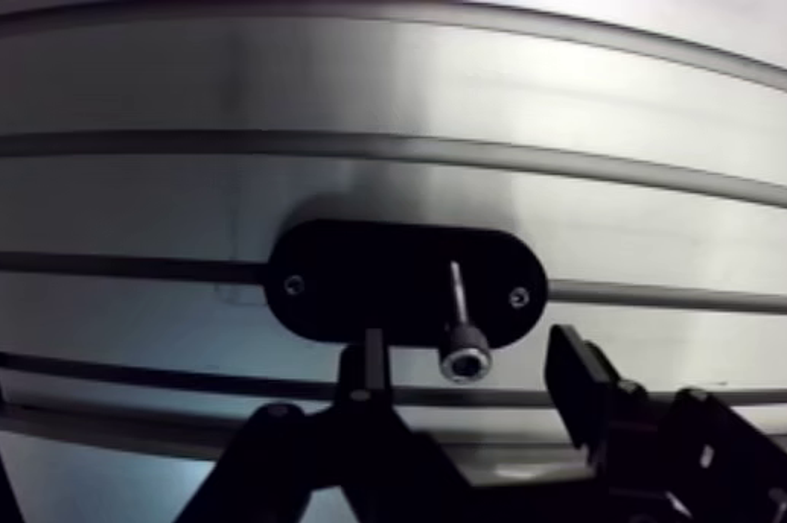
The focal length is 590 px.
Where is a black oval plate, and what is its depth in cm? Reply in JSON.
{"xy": [349, 282], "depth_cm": 20.6}
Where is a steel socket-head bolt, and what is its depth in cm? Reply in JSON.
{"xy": [460, 323], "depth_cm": 18.2}
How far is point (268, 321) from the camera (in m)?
0.226
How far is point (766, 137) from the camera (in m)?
0.194
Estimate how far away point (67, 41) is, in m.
0.184
